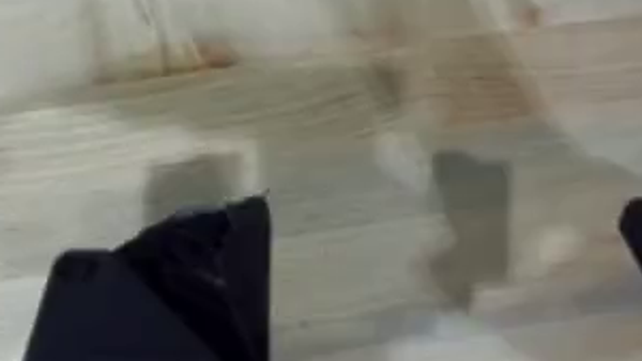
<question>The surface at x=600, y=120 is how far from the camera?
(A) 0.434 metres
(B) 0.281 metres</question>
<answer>A</answer>
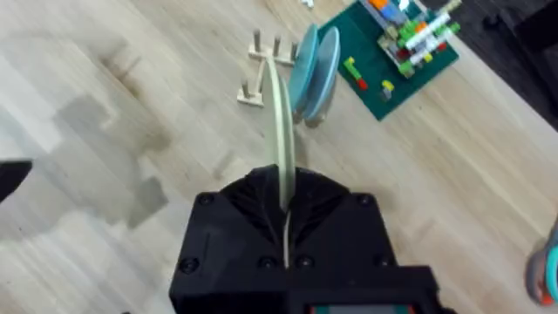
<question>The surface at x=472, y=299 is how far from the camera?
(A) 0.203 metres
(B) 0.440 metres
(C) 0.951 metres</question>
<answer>B</answer>
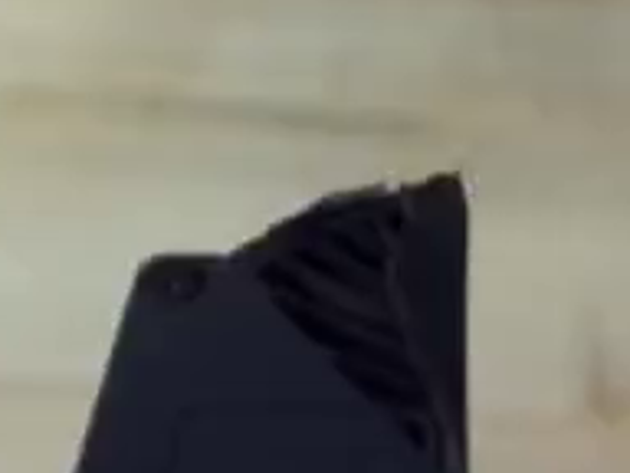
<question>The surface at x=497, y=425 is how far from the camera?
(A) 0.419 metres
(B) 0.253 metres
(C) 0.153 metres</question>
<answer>A</answer>
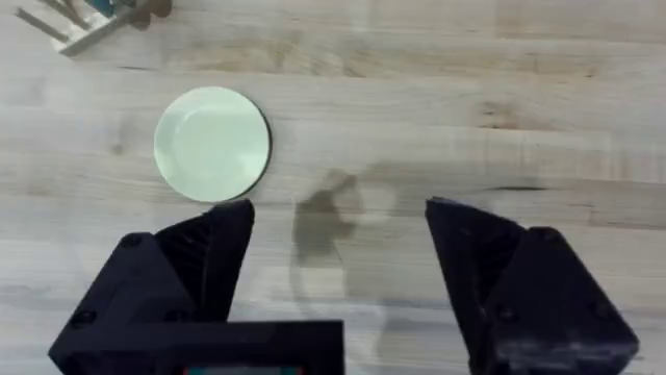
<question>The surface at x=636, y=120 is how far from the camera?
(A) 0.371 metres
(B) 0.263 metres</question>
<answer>A</answer>
